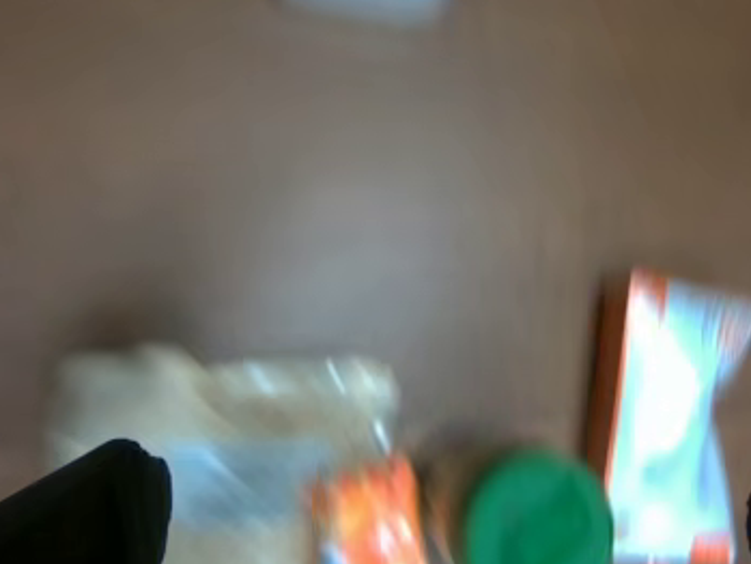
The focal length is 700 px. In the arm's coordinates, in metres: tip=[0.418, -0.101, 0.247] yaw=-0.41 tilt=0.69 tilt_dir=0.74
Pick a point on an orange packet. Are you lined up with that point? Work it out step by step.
Orange packet: at (371, 560)
Where the gripper would land if lowered vertically: (283, 391)
Offset right in the picture ≈ 0.036 m
Offset up in the picture ≈ -0.068 m
Picture right, in the arm's axes = (cos(yaw), sin(yaw)) = (cos(-0.41), sin(-0.41)) = (0.917, -0.399)
Picture up, in the arm's axes = (-sin(yaw), cos(yaw)) = (0.399, 0.917)
Move = offset right × picture right + offset up × picture up = 0.036 × (0.917, -0.399) + (-0.068) × (0.399, 0.917) = (0.006, -0.077) m
New position = tip + move = (0.418, -0.101) + (0.006, -0.077) = (0.424, -0.178) m
Length of the move = √(0.006² + (-0.077)²) = 0.077 m
Lined up (within 0.02 m)? 0.077 ≥ 0.02, so no
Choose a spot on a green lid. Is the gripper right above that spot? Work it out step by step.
Green lid: at (539, 515)
Where the gripper would land if lowered vertically: (283, 391)
Offset right in the picture ≈ 0.095 m
Offset up in the picture ≈ -0.046 m
Picture right, in the arm's axes = (cos(yaw), sin(yaw)) = (cos(-0.41), sin(-0.41)) = (0.917, -0.399)
Picture up, in the arm's axes = (-sin(yaw), cos(yaw)) = (0.399, 0.917)
Move = offset right × picture right + offset up × picture up = 0.095 × (0.917, -0.399) + (-0.046) × (0.399, 0.917) = (0.069, -0.080) m
New position = tip + move = (0.418, -0.101) + (0.069, -0.080) = (0.487, -0.181) m
Length of the move = √(0.069² + (-0.080)²) = 0.106 m
Lined up (within 0.02 m)? 0.106 ≥ 0.02, so no
